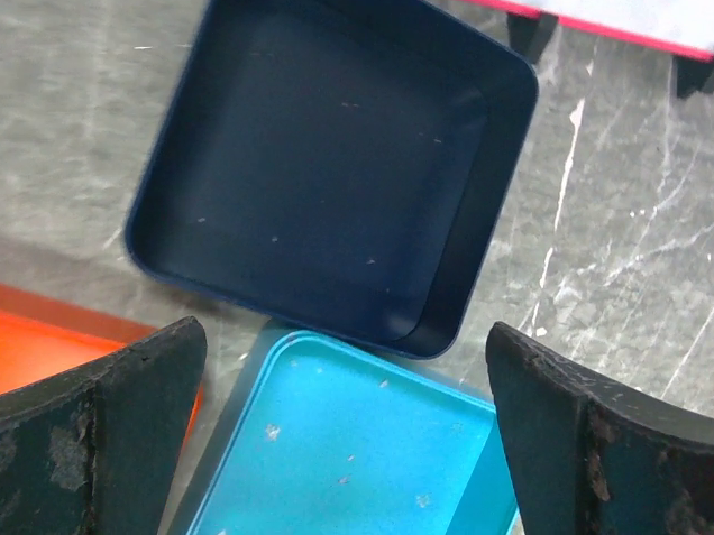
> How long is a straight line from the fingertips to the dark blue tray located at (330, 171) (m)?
0.175
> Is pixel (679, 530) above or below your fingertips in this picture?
below
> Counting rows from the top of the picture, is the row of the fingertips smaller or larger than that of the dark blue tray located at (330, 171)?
larger
